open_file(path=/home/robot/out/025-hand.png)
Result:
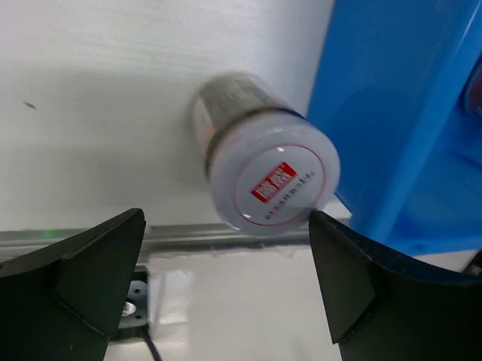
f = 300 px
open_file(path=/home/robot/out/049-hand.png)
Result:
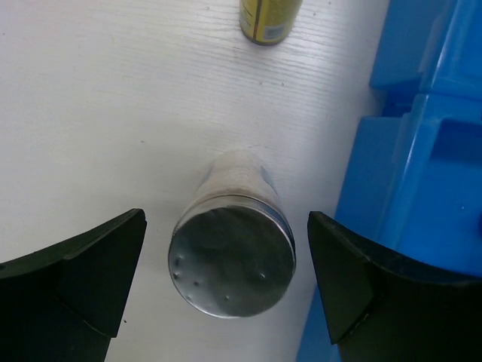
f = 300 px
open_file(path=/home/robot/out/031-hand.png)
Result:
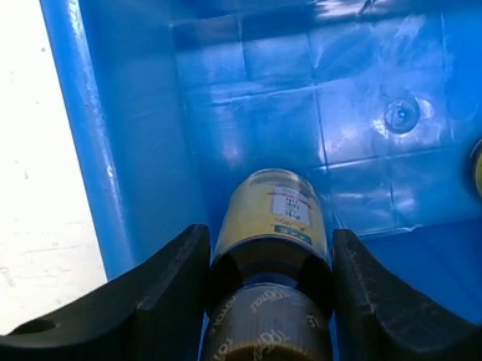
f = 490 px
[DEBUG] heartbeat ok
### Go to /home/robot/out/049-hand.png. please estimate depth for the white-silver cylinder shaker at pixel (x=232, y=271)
Approximately 12.9 cm

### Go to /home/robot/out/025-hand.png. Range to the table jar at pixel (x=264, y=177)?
Approximately 13.0 cm

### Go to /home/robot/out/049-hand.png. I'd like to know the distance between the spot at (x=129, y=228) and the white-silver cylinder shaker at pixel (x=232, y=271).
Approximately 4.9 cm

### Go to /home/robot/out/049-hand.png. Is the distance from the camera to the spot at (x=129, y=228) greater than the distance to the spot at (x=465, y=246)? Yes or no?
No

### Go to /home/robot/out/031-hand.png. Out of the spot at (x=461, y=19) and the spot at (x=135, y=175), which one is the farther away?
The spot at (x=461, y=19)

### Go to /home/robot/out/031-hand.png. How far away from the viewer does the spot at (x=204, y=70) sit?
Approximately 25.3 cm

